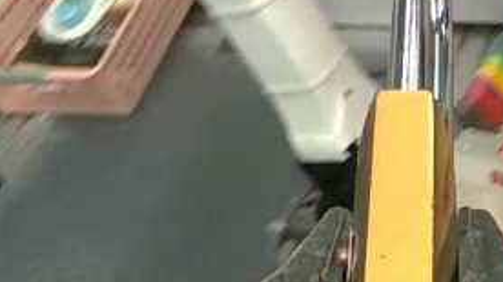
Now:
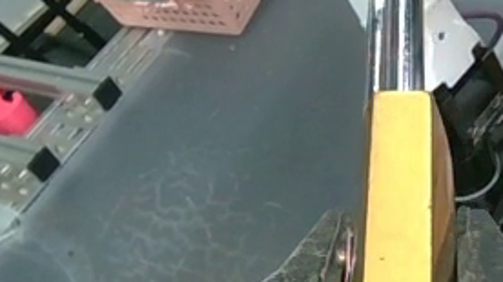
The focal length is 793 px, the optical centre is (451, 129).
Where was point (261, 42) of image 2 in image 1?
[153, 122]
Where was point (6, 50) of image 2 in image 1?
out of view
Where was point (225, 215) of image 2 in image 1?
out of view
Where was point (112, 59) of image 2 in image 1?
out of view
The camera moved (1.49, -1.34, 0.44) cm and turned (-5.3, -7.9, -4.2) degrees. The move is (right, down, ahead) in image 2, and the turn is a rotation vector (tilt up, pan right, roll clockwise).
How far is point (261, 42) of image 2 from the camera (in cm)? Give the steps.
Match in image 1: (153, 122)
Lens distortion: small
Corrected for the turn = (153, 122) rotated by (5.3, 7.9, 4.2) degrees = (275, 33)
Parallax in x = 275 - 261 = 14 px
Pixels from centre = 275 - 451 = -176 px
Depth = (focal length × move right - pixels from centre × move ahead) / parallax = (793 × 1.49 - (-176) × 0.44) / 14 = (1181.57 - (-77.44)) / 14 = 1259.01 / 14 = 89.9 cm
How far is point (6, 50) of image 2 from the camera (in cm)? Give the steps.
Match in image 1: out of view, so can't triangulate
Depth ≈ 213.1 cm
